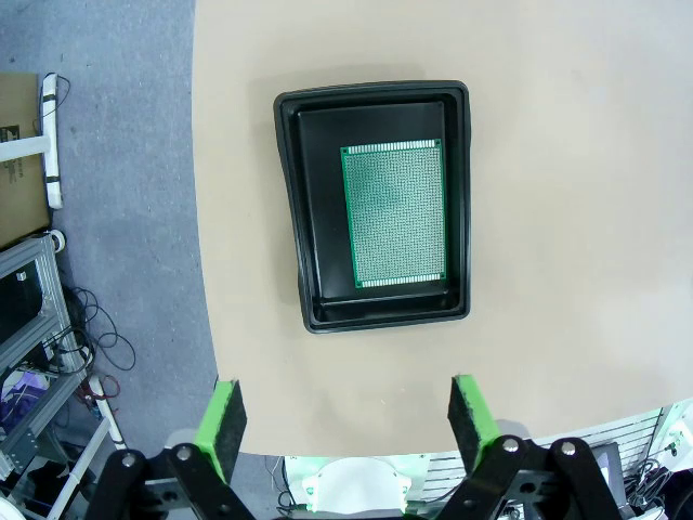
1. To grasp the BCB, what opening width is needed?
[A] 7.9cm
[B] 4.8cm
[A] 7.9cm
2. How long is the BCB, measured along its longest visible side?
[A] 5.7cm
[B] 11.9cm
[B] 11.9cm
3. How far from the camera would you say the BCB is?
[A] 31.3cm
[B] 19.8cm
[A] 31.3cm
